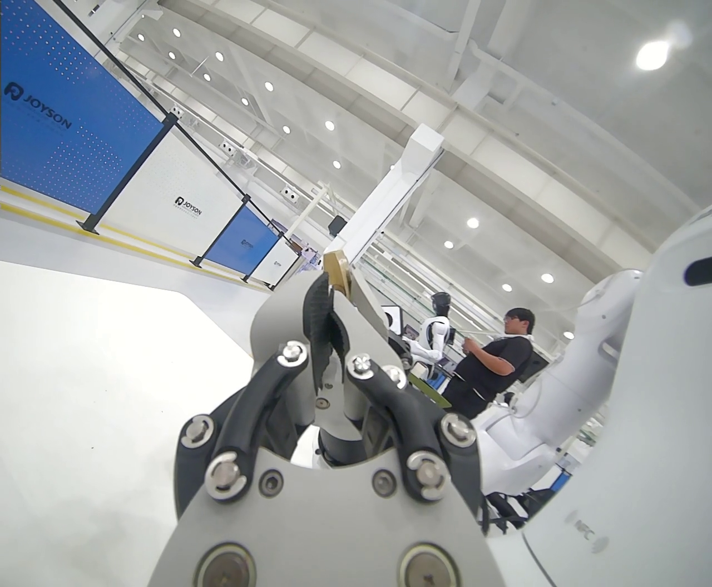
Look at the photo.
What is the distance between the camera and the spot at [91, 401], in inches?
11.4 in.
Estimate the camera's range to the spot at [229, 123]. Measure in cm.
710.9 cm.
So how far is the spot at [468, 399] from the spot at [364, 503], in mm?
2073 mm.
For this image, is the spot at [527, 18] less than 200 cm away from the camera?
No.
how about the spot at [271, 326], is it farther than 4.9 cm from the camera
Yes.
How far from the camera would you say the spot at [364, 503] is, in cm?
6.5 cm.
